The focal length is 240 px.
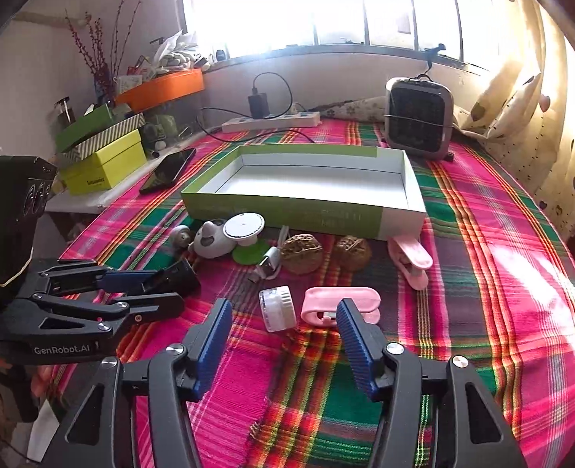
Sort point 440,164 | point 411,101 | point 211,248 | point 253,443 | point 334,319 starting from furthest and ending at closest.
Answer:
point 440,164 > point 411,101 > point 211,248 > point 334,319 > point 253,443

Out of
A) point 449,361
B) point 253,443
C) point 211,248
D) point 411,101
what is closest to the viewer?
point 449,361

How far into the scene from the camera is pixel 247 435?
0.299ft

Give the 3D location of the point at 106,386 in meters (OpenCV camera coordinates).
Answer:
(-0.058, 0.048, 0.046)

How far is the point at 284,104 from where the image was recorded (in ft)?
2.037

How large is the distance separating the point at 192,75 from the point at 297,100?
0.324 m

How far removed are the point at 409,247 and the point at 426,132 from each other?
260 millimetres

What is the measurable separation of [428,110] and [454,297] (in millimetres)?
293

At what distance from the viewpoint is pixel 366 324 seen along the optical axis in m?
0.092

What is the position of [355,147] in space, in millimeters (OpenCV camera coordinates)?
(90, -116, 288)

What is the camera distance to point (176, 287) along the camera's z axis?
166 mm

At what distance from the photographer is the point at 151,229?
25.9cm

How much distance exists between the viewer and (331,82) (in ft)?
1.792

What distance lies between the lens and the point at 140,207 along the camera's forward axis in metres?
0.313

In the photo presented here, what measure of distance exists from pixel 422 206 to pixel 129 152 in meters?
0.604

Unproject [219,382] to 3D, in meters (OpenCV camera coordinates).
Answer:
(-0.041, 0.090, 0.118)

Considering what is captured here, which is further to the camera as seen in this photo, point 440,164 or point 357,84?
point 357,84

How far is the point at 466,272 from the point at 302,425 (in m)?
0.173

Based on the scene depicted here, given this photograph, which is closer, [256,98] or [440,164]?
[440,164]

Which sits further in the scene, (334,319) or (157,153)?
(157,153)

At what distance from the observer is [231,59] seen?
0.567 metres

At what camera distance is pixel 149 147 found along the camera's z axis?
23.69 inches

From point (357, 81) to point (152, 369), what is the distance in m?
0.695
